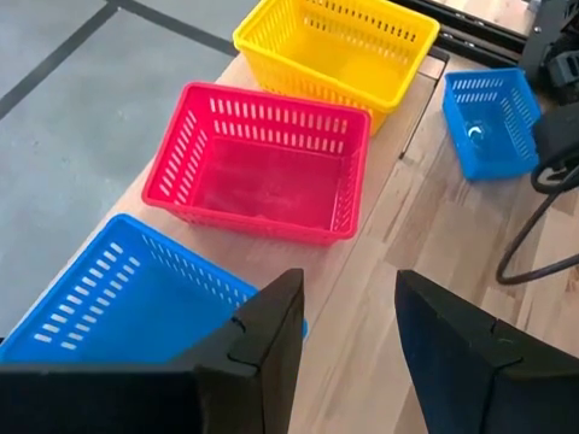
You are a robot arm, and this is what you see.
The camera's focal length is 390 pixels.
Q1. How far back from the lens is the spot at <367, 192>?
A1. Approx. 34.4 cm.

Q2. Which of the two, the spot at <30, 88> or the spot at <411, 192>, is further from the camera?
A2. The spot at <30, 88>.

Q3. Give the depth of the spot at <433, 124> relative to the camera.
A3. Approx. 55.9 cm.

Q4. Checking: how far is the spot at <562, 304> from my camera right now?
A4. Approx. 44.4 cm.

